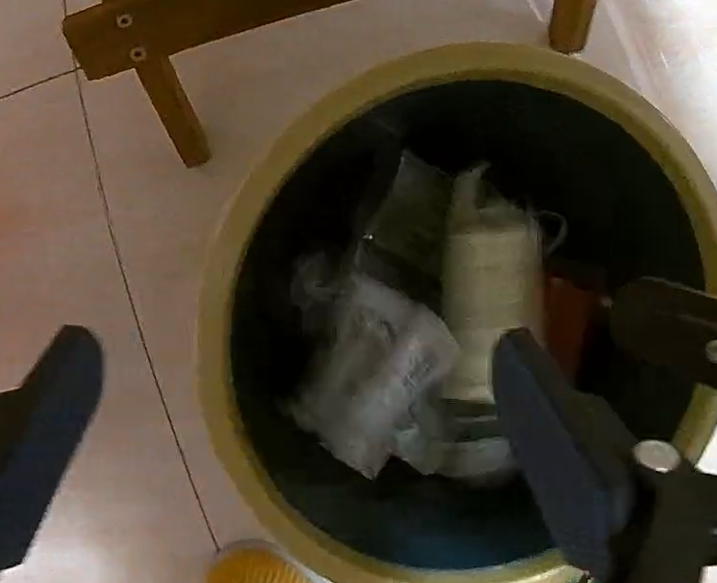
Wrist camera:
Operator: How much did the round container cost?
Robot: Can't tell from the photo
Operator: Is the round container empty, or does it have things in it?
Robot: It has things in it
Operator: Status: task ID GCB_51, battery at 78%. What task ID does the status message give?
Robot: The task ID is GCB_51.
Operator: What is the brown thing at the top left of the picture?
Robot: Part of a wooden furniture frame
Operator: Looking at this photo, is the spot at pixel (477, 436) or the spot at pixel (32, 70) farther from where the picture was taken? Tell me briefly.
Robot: My answer is the spot at pixel (32, 70).
